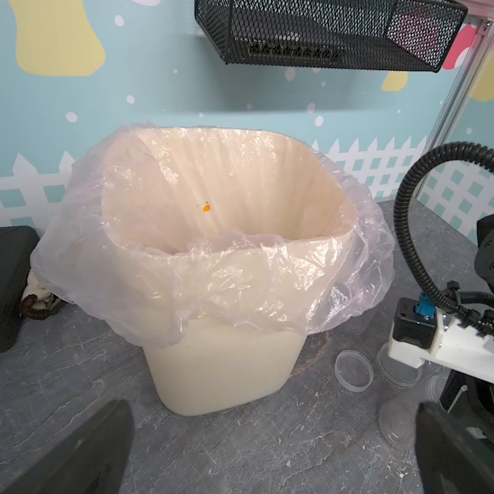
Should the hand be moved left or right to match up with the waste bin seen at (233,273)? Tell me briefly.

Measured against the claw, the waste bin lies left.

